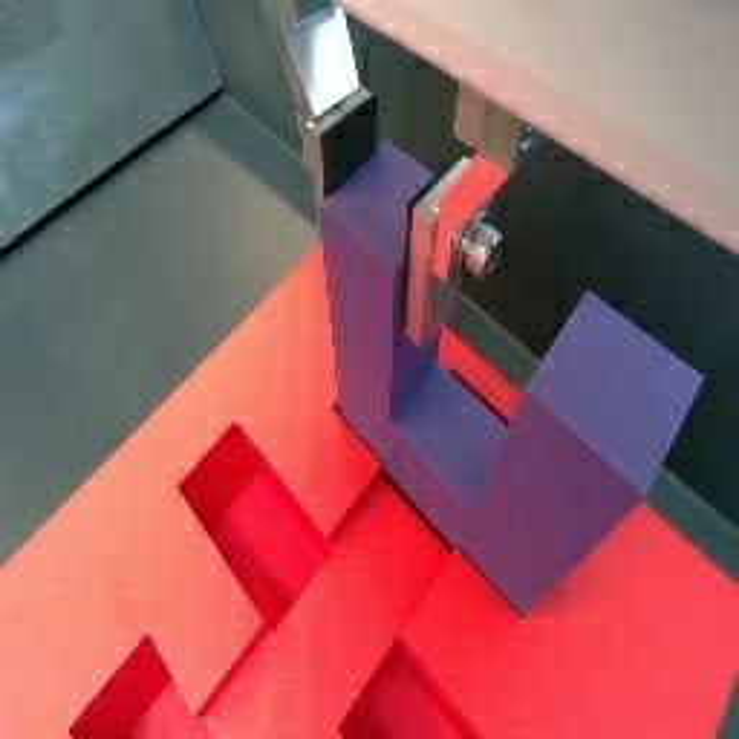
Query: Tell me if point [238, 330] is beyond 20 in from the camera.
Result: No.
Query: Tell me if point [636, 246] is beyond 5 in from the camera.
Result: Yes.
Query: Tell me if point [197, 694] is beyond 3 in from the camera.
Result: Yes.
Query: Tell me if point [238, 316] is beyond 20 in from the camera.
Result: No.
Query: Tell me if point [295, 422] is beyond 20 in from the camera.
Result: No.
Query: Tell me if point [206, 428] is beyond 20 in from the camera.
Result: No.
